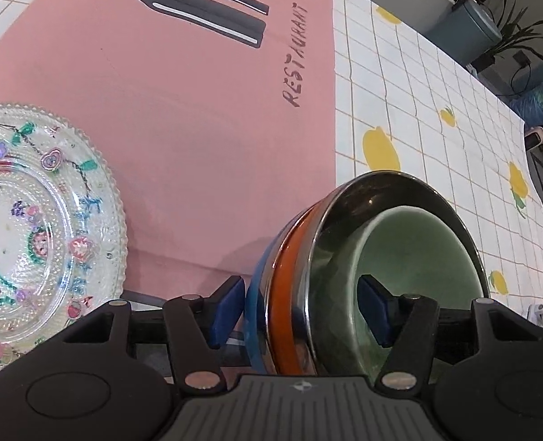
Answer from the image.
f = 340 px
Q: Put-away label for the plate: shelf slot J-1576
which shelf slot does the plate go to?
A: J-1576
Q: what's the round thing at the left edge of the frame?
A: a clear plate with a floral pattern
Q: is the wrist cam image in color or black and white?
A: in color
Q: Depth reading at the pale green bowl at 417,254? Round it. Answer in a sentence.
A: In this image, the depth of the pale green bowl at 417,254 is roughly 0.16 meters.
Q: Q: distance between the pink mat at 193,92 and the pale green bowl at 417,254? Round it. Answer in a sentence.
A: The distance separating the pink mat at 193,92 and the pale green bowl at 417,254 is roughly 0.17 meters.
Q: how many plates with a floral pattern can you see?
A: one
